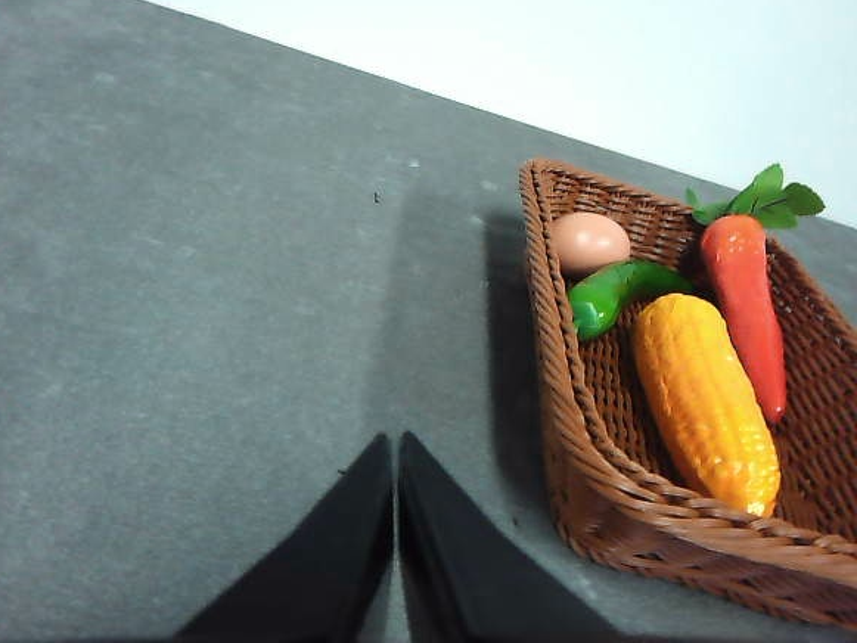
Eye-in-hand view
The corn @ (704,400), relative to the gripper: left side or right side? Right
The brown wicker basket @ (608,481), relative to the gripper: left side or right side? Right
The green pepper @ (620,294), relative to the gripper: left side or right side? Right
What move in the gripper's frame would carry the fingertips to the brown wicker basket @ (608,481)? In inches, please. 2.7 in to the right, then 2.5 in down, then 3.1 in forward
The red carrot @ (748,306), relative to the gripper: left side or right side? Right
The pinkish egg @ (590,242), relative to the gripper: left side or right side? Right
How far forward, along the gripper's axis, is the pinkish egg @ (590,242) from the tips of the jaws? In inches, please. About 11.8 in
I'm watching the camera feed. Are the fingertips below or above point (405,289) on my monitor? Below
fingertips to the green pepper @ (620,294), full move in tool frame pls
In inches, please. 5.0 in to the right, then 2.6 in down, then 10.0 in forward
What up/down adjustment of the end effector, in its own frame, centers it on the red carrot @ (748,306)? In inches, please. 3.1 in down
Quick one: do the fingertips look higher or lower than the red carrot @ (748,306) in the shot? Lower
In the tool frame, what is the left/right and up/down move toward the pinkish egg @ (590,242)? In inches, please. 4.8 in to the right, then 1.9 in down
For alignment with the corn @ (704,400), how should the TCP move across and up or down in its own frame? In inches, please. 5.3 in to the right, then 3.1 in down
